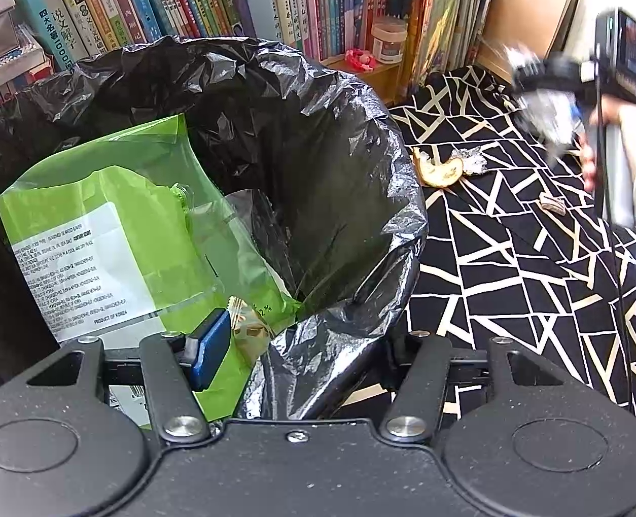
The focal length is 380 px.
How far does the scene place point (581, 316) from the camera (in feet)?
1.211

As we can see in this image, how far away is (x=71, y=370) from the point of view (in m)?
0.079

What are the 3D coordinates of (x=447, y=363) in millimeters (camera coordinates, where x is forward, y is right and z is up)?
(87, 32, -26)

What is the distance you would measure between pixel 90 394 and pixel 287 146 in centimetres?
19.3

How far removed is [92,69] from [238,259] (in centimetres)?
16.5

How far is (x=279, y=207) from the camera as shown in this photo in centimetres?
26.6

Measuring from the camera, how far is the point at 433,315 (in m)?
0.367

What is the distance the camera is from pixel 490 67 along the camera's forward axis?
620 millimetres

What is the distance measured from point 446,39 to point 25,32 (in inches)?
24.40

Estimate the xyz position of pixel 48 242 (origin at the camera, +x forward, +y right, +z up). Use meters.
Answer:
(0.177, -0.152, 0.006)

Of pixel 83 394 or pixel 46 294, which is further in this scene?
pixel 46 294

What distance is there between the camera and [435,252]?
1.362ft

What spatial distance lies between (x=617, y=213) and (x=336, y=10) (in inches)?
17.20

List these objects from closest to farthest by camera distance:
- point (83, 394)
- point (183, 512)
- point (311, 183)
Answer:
1. point (183, 512)
2. point (83, 394)
3. point (311, 183)

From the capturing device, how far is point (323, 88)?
197mm

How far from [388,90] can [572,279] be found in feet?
1.317

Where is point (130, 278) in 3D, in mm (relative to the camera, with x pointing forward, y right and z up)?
(188, -101, -12)

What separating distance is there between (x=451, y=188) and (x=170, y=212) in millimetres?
394

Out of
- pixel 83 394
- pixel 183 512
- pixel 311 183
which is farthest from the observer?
pixel 311 183

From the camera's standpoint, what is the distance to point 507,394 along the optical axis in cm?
7.1

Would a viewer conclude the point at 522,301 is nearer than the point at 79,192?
No

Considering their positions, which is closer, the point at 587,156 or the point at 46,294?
the point at 46,294

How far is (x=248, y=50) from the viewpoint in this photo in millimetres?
217
